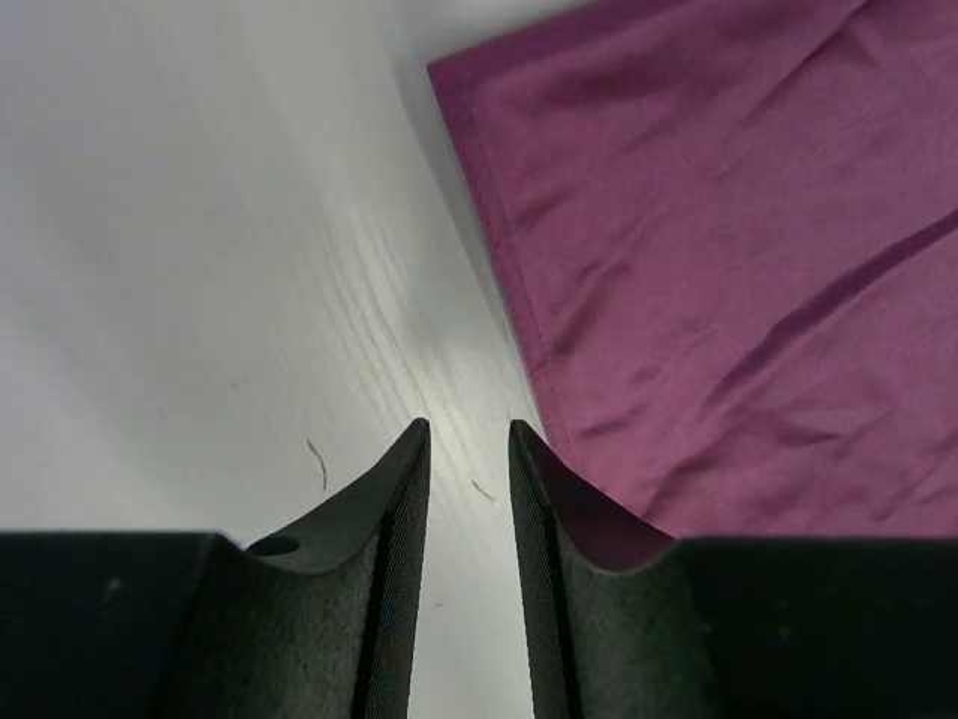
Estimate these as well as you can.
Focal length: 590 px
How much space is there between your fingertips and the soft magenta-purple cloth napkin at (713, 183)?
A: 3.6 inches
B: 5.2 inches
A
